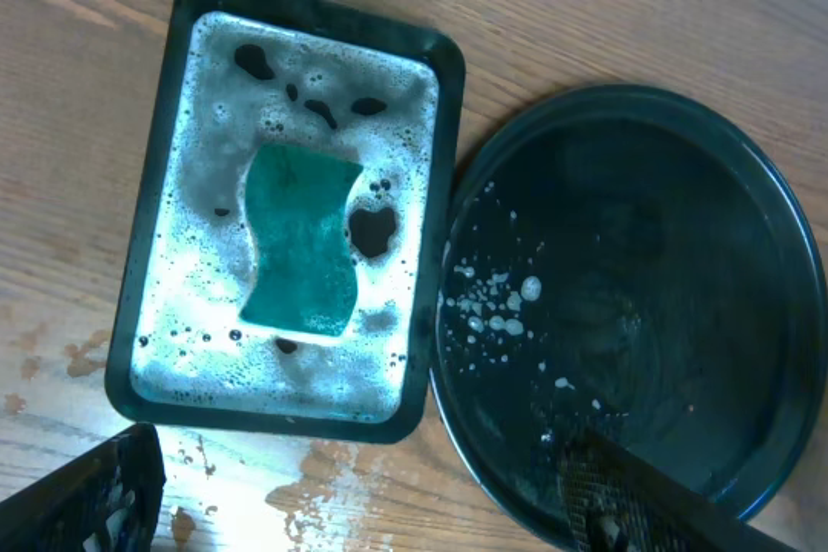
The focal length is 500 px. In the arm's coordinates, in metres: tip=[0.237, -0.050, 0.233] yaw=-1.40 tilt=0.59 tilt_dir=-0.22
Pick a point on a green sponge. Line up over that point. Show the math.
Green sponge: at (302, 243)
Where the gripper would land: (270, 356)
Gap right in the picture ≈ 0.016 m
Gap up in the picture ≈ 0.071 m
Picture right, in the arm's axes = (cos(yaw), sin(yaw)) = (cos(-1.40), sin(-1.40)) = (0.170, -0.985)
Picture up, in the arm's axes = (-sin(yaw), cos(yaw)) = (0.985, 0.170)
Move = gap right × picture right + gap up × picture up = 0.016 × (0.170, -0.985) + 0.071 × (0.985, 0.170) = (0.073, -0.004) m
Goal = tip + move = (0.237, -0.050) + (0.073, -0.004) = (0.310, -0.054) m
Length of the move = √(0.073² + (-0.004)²) = 0.073 m
Lined up before moving (within 0.02 m)? 0.073 ≥ 0.02, so no
